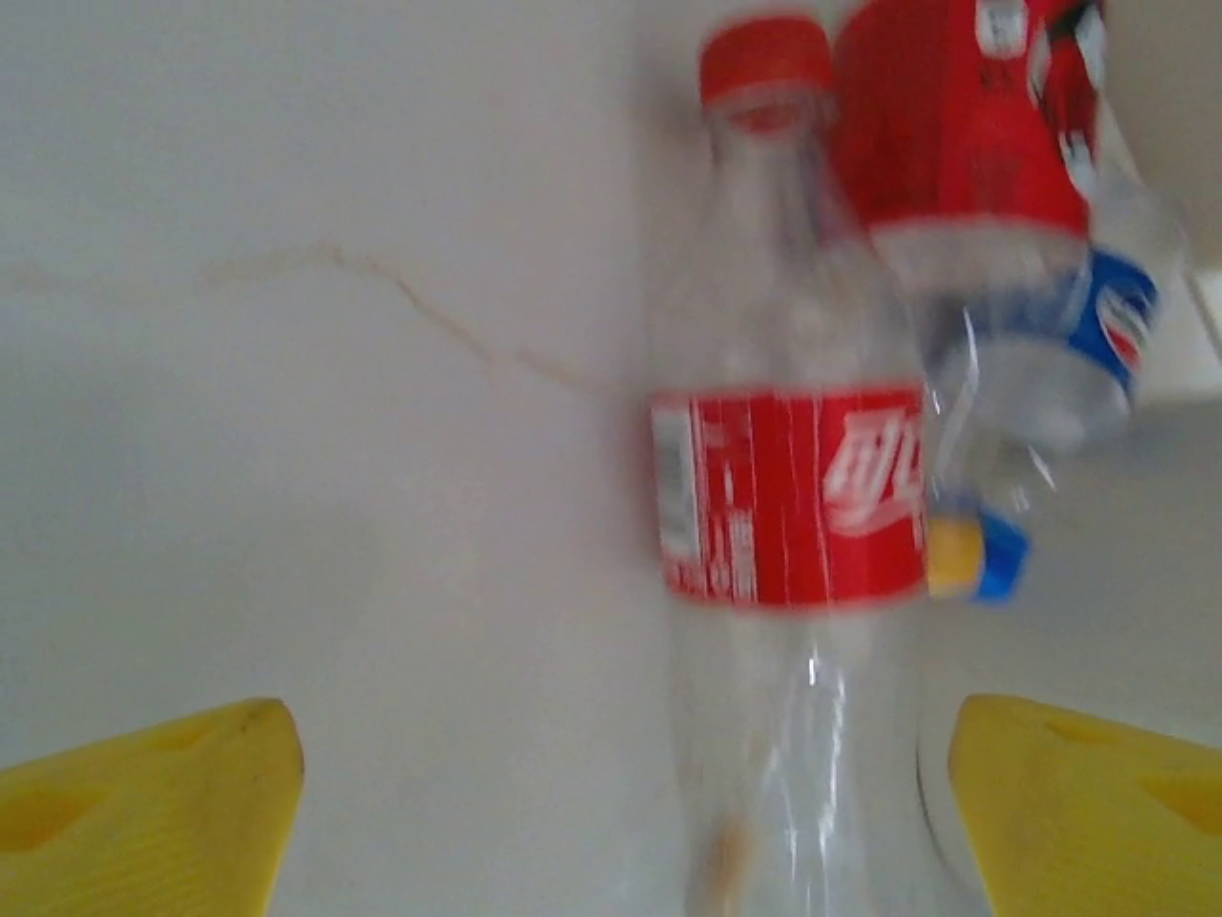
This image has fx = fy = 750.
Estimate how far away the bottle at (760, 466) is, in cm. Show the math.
True size ~ 5.7 cm
Opposite edges: (656, 469), (920, 463)
Size in pixels = sqrt((920 - 656)**2 + (469 - 463)**2) = 264 px
Depth = focal length * true size / size in pixels = 750 * 5.7 / 264 = 16.2 cm
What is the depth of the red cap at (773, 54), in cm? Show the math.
True size ~ 2.9 cm
Opposite edges: (699, 64), (828, 47)
Size in pixels = sqrt((828 - 699)**2 + (64 - 47)**2) = 130 px
Depth = focal length * true size / size in pixels = 750 * 2.9 / 130 = 16.7 cm
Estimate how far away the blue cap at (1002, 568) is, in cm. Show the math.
True size ~ 2.5 cm
Opposite edges: (1001, 603), (1005, 521)
Size in pixels = sqrt((1005 - 1001)**2 + (603 - 521)**2) = 82 px
Depth = focal length * true size / size in pixels = 750 * 2.5 / 82 = 22.9 cm
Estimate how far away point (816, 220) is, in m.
0.169
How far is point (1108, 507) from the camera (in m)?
0.240
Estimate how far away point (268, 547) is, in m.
0.139
